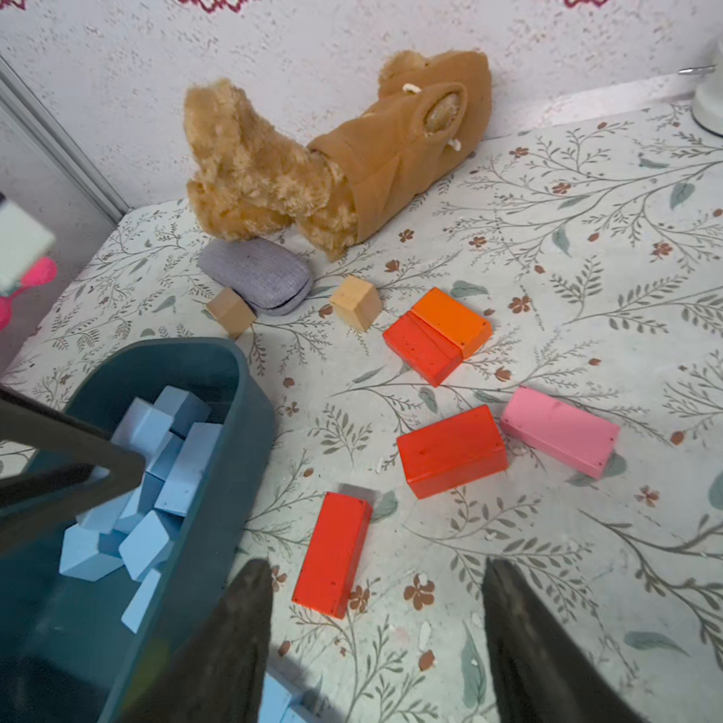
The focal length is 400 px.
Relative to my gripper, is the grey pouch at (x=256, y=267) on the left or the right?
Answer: left
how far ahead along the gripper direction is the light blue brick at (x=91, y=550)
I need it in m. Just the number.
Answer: 0.12
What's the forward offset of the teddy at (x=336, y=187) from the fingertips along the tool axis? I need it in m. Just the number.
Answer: 0.31
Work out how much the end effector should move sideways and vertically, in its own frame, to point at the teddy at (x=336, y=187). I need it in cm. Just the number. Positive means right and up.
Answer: (-4, 5)
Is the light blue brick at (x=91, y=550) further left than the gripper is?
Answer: Yes
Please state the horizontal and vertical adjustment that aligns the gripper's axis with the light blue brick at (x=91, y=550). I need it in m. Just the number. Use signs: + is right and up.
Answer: (-0.20, -0.15)
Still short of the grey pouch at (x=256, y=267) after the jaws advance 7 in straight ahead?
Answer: Yes
